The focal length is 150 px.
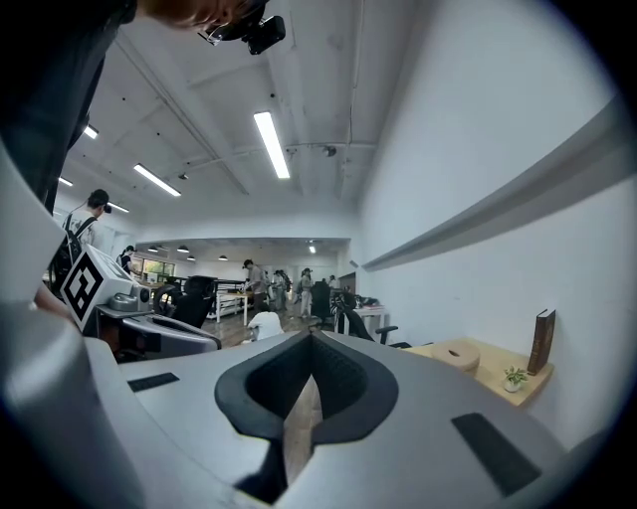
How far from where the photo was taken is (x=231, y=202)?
343.9 centimetres

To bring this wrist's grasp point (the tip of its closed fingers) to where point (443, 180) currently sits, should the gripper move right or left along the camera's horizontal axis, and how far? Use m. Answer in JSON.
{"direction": "right", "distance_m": 0.822}

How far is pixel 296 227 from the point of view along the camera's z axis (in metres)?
3.230

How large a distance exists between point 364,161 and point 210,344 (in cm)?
286.0

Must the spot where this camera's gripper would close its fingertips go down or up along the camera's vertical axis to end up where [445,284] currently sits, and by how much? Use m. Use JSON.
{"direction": "down", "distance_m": 0.163}

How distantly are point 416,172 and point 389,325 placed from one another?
1.800m

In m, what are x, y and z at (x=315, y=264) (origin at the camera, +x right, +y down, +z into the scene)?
(-0.087, 0.274, 4.591)

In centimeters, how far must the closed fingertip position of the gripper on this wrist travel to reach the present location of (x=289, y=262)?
459.4

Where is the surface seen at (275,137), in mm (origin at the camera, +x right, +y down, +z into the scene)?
(-534, -1485, 1581)

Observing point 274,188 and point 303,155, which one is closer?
point 303,155

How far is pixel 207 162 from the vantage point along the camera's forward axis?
197.6 cm

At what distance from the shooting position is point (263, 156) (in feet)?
7.909

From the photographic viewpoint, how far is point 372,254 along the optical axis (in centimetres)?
226.8

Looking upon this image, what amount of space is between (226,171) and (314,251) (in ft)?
10.351

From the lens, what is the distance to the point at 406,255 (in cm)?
153.6

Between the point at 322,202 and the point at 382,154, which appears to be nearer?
the point at 382,154

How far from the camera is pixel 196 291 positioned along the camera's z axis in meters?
0.908

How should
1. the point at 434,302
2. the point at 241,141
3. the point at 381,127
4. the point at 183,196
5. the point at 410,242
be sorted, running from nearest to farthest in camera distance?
the point at 434,302 → the point at 410,242 → the point at 381,127 → the point at 241,141 → the point at 183,196

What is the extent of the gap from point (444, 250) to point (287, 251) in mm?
4196

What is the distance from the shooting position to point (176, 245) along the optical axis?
4.370 meters

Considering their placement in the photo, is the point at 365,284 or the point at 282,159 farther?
the point at 365,284

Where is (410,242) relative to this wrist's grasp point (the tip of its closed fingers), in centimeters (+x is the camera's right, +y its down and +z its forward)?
(85.5, -18.1, 115.3)

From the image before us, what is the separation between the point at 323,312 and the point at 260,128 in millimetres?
3268

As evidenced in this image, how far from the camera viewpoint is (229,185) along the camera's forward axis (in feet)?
10.710

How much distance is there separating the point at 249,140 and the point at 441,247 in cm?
307.6

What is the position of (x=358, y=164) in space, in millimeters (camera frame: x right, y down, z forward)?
(693, -1553, 2297)

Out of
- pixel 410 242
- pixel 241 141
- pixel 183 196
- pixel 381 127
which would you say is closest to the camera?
pixel 410 242
